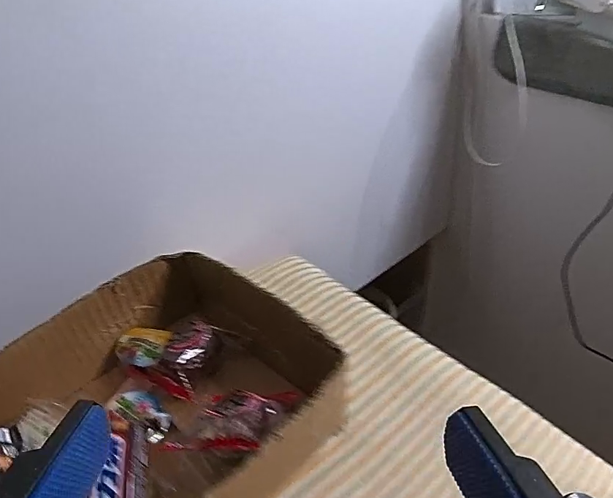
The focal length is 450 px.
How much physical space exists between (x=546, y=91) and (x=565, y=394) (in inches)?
15.31

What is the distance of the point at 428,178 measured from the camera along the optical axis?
560mm

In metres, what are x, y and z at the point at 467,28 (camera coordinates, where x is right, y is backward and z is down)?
(0.199, -0.481, -0.270)

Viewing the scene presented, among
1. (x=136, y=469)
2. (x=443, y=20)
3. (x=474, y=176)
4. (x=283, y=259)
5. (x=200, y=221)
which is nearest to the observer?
(x=136, y=469)

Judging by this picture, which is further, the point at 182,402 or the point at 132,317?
the point at 132,317

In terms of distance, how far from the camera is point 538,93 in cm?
43.8

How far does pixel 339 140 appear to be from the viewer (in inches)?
16.87

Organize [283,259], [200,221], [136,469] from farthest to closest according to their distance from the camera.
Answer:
[283,259], [200,221], [136,469]

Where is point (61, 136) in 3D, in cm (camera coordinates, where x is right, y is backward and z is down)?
(-15.5, -25.3, -7.6)

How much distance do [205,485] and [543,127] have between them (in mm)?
478

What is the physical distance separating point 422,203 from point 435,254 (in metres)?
0.136

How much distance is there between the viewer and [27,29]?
208 millimetres

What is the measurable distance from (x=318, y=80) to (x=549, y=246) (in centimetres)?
33.4

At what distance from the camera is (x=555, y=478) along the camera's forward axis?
8.26 inches

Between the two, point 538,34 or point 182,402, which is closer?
point 182,402

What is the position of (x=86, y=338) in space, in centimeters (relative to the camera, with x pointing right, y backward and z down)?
(-15.3, -28.3, 6.1)

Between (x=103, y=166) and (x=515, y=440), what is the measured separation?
0.321 metres

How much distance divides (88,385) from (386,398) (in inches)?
8.25

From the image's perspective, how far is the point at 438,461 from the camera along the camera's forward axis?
0.233 metres

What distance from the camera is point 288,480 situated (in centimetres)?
22.9

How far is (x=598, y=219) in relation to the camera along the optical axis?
42.6 cm

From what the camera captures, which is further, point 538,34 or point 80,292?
point 538,34

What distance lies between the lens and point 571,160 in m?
0.432
